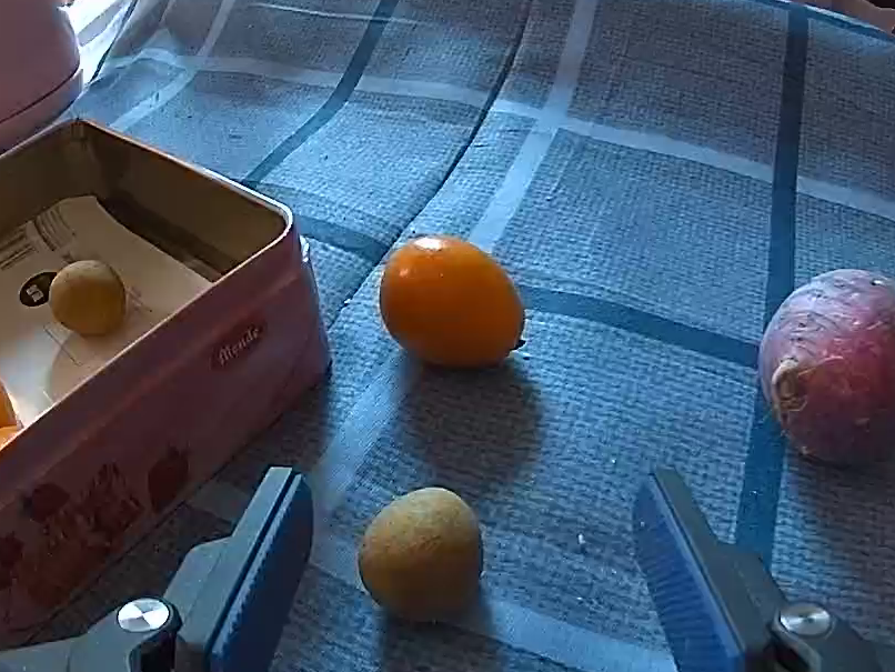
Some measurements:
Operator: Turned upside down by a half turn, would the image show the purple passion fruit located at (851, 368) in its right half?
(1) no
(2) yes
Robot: (1) no
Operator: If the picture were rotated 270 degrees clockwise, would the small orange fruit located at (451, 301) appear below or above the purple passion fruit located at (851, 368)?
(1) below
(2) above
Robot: (1) below
